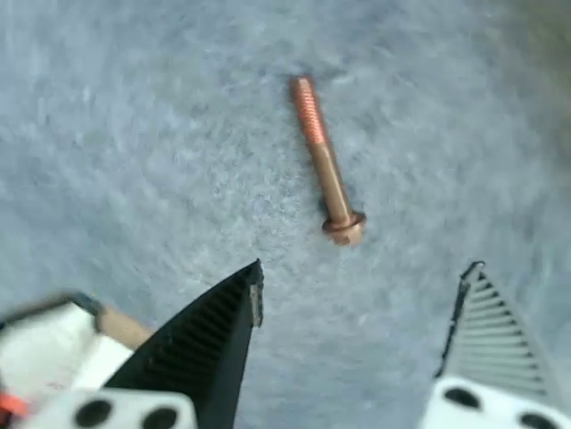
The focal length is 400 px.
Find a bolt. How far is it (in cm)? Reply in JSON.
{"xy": [325, 160], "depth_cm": 17.7}
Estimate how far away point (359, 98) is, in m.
0.165
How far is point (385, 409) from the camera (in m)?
0.244
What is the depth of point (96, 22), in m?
0.162
